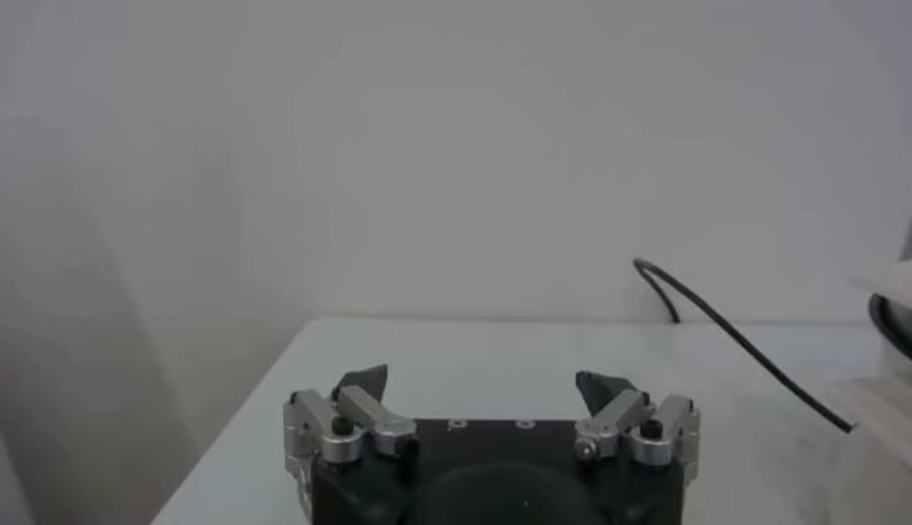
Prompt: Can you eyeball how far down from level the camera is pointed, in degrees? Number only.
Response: 20

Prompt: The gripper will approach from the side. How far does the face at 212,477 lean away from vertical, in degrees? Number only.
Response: 90

